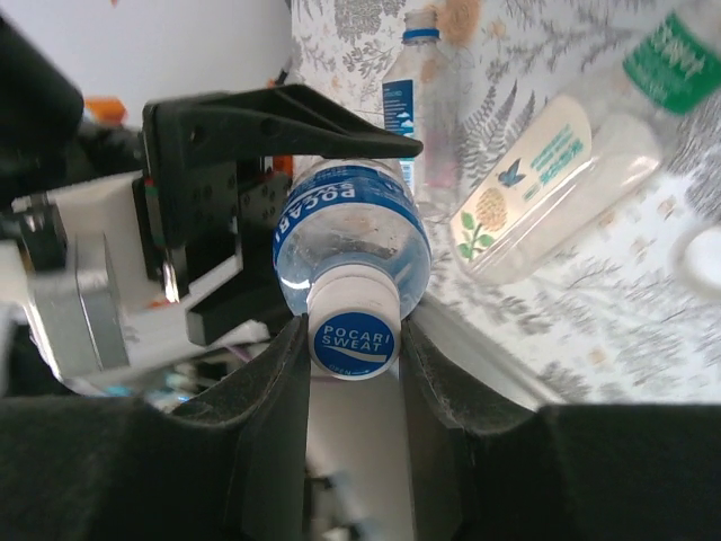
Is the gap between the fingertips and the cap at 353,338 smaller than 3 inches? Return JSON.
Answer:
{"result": true}
